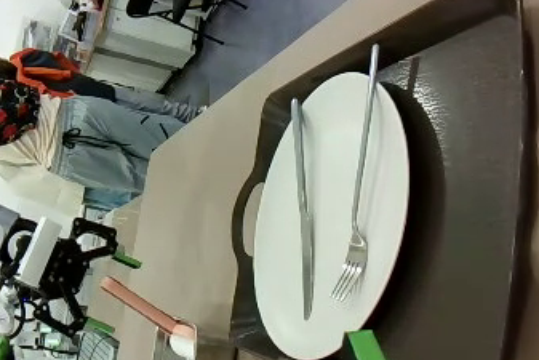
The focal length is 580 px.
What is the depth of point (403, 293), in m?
0.401
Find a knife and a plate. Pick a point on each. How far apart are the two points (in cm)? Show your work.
Knife: at (296, 114), depth: about 57.6 cm
Plate: at (333, 111), depth: about 52.4 cm
Difference in the image plane: about 2.6 cm
Depth difference = 57.6 - 52.4 = 5.2 cm
Total distance = sqrt(difference in the image plane^2 + depth difference^2) = sqrt(2.6^2 + 5.2^2) = 5.8 cm
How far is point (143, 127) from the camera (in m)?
2.055
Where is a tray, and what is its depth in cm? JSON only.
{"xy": [456, 77], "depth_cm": 38.6}
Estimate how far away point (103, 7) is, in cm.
356.5
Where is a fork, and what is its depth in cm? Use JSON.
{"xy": [354, 266], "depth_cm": 45.2}
